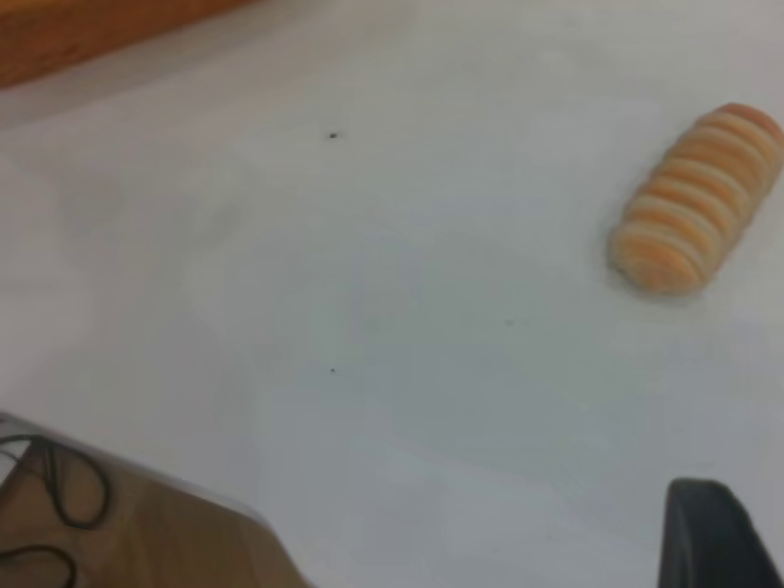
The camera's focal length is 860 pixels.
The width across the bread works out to 6 cm.
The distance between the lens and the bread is 49 cm.
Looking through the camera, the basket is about 55 cm away.
